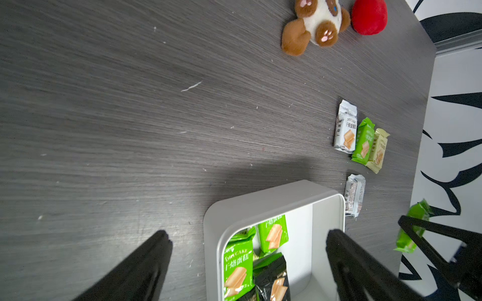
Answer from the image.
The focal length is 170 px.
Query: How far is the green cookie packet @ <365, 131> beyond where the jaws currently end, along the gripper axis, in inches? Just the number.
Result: 9.5
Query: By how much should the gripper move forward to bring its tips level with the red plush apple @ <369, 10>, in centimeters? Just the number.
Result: 28.2
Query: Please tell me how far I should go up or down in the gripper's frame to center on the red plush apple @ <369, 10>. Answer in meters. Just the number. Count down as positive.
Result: -0.151
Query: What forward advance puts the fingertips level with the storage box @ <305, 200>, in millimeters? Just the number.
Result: 89
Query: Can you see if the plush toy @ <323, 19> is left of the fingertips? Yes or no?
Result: No.
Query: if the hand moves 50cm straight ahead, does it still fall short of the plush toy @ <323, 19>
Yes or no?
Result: No.
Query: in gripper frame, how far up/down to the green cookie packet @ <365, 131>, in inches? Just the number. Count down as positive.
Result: 1.4
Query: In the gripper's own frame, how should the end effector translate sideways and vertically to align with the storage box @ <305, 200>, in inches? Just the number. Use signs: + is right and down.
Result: [2.9, 2.2]
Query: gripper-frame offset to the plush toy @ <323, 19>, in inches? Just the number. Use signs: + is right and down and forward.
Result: [4.1, -5.0, 7.9]
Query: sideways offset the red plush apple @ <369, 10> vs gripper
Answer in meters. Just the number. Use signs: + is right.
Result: 0.210
